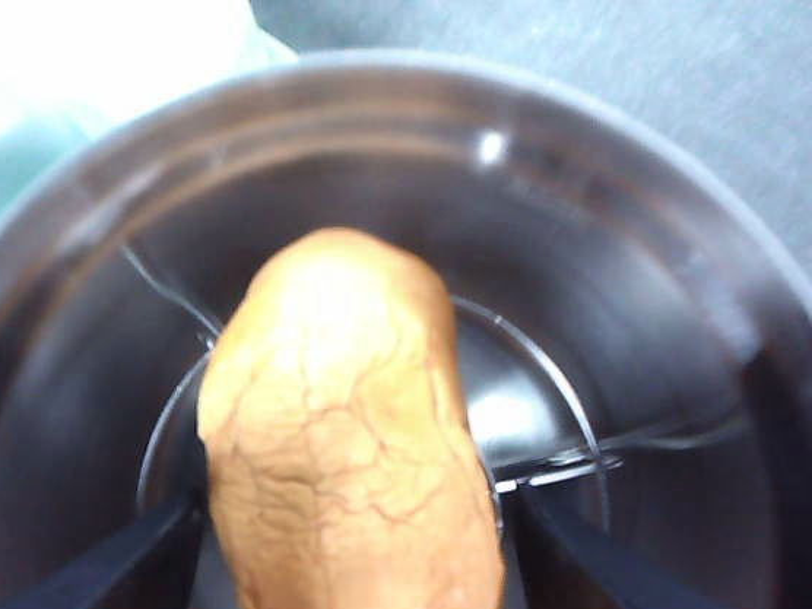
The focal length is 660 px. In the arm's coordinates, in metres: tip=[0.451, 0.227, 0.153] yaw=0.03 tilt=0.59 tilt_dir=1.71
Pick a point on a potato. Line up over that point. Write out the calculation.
Potato: pixel (354, 466)
Going straight down, the gripper lands at: (361, 506)
Offset right in the image ≈ 0.000 m
Offset up in the image ≈ 0.007 m
Image right, in the arm's axes = (cos(yaw), sin(yaw)) = (cos(0.03), sin(0.03)) = (1.000, 0.030)
Image up, in the arm's axes = (-sin(yaw), cos(yaw)) = (-0.030, 1.000)
Move = offset right · image right + offset up · image up = 0.000 · (1.000, 0.030) + 0.007 · (-0.030, 1.000) = (0.000, 0.007) m
Goal = tip + move = (0.451, 0.227) + (0.000, 0.007) = (0.451, 0.234) m
Length of the move = √(0.000² + 0.007²) = 0.007 m
Lined up before the move (within 0.02 m)? 0.007 < 0.02, so yes
